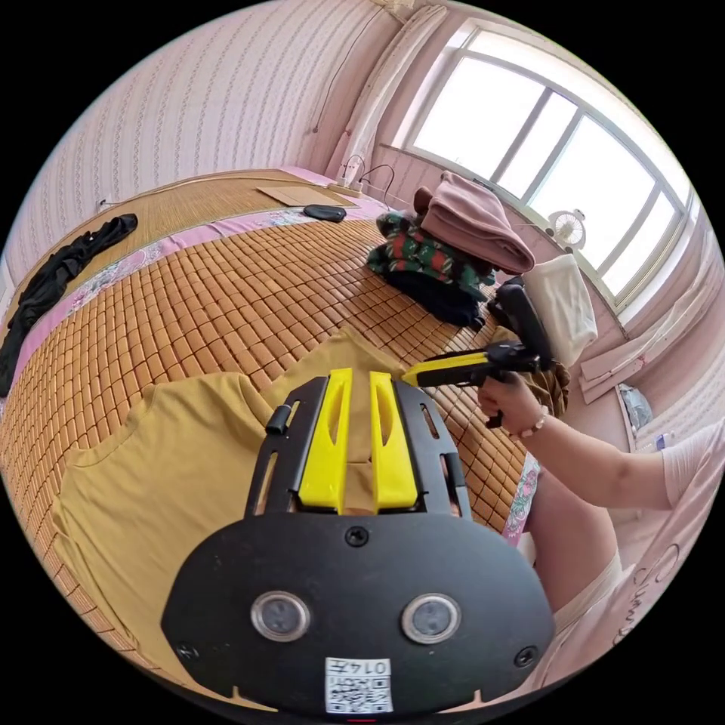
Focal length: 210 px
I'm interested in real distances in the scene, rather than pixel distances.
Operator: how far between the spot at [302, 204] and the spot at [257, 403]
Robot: Roughly 31.6 in
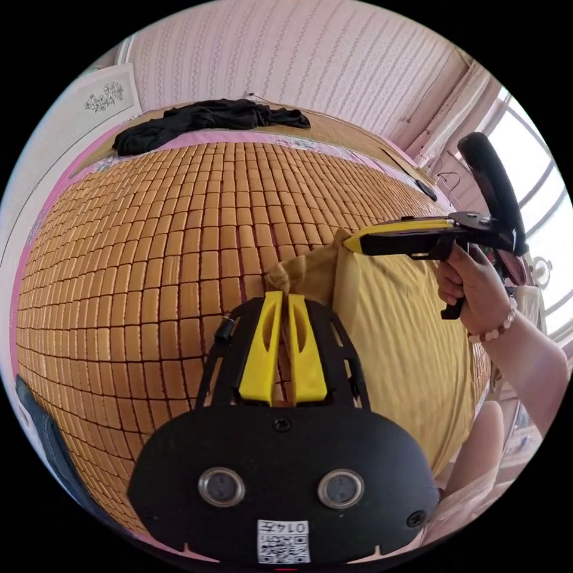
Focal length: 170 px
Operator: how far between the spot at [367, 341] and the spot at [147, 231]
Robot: Roughly 14.9 in
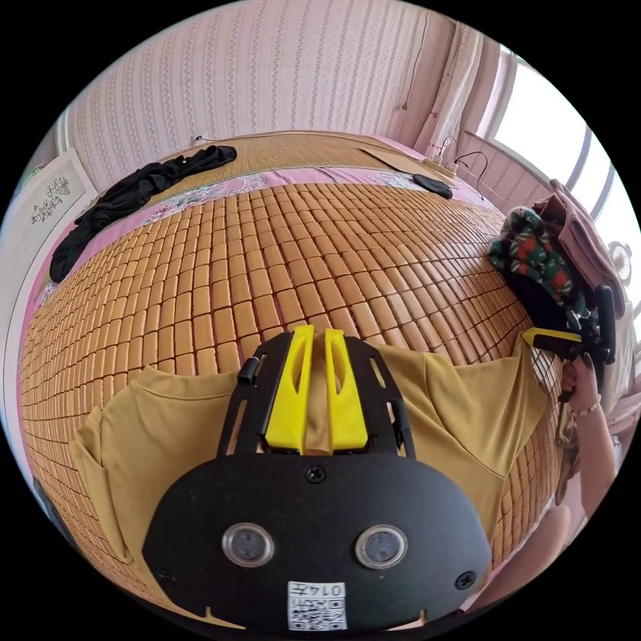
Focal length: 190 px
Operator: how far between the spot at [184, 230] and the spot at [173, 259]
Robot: Roughly 3.4 in
